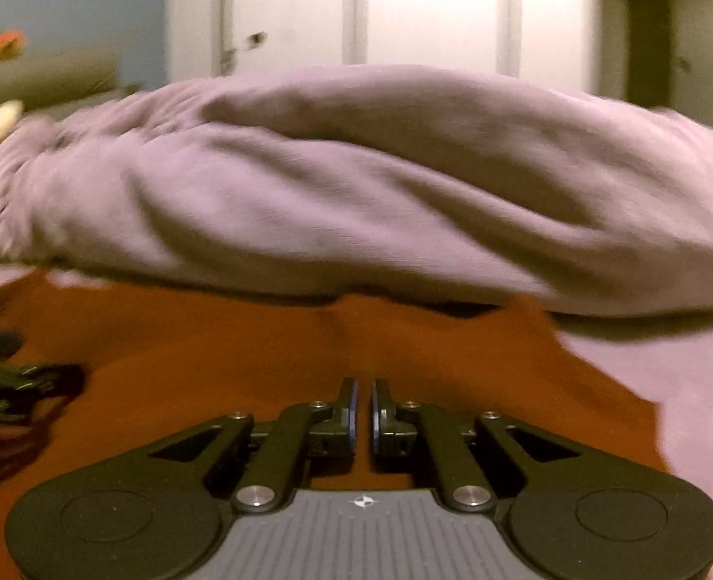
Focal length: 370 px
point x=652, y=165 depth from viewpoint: 16 centimetres
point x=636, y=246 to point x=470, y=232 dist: 10 centimetres
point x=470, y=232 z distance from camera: 20 centimetres
